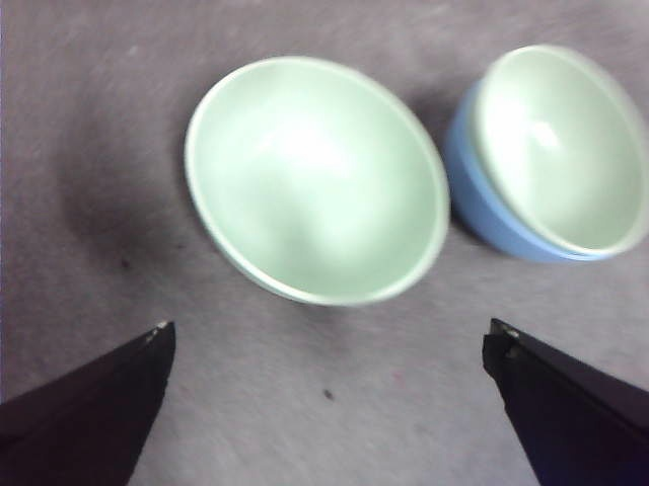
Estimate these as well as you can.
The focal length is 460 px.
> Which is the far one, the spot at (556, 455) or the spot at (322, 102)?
the spot at (322, 102)
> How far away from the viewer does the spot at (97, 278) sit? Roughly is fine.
approx. 234 millimetres
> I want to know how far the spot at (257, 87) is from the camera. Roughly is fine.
approx. 253 millimetres
